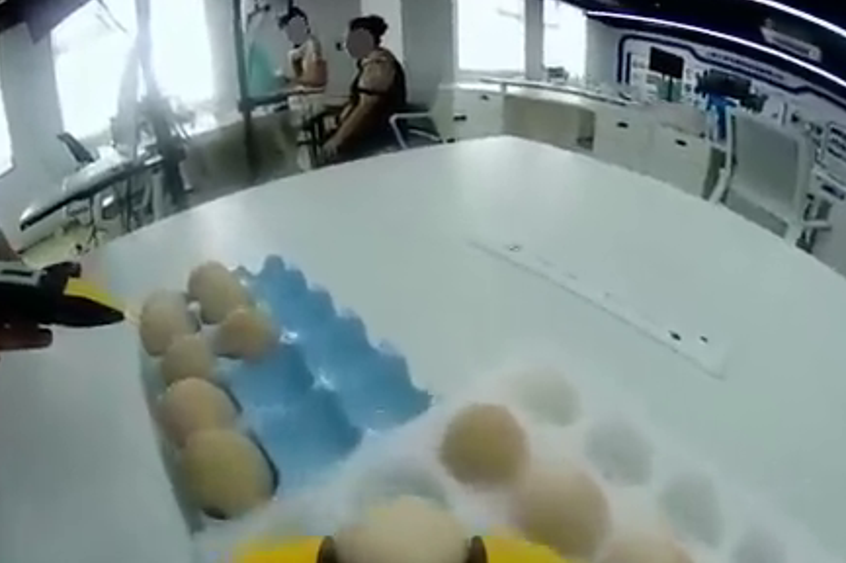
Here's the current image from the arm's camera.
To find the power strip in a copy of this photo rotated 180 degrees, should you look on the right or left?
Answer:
left
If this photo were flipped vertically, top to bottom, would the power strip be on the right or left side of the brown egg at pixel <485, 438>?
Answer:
right
